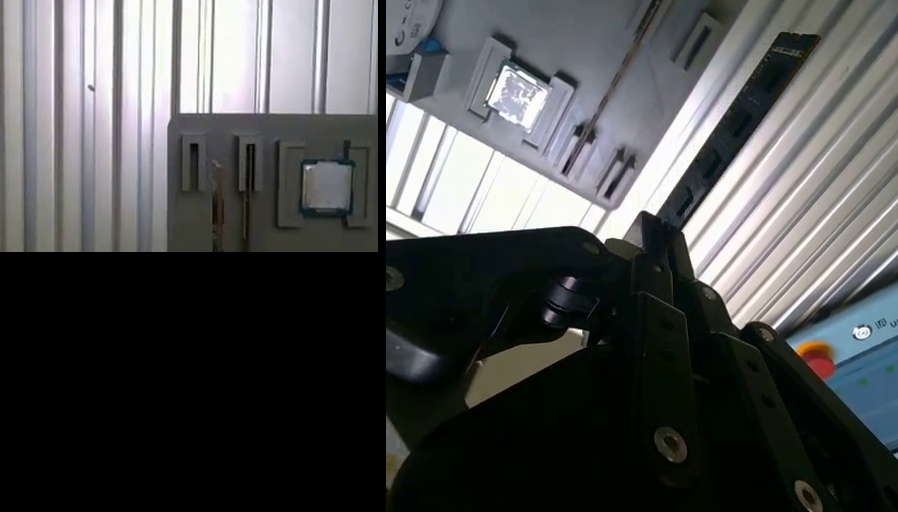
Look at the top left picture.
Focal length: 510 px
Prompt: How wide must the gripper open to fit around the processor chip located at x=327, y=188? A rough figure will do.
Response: 3 centimetres

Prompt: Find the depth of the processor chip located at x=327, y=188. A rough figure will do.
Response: 33 centimetres

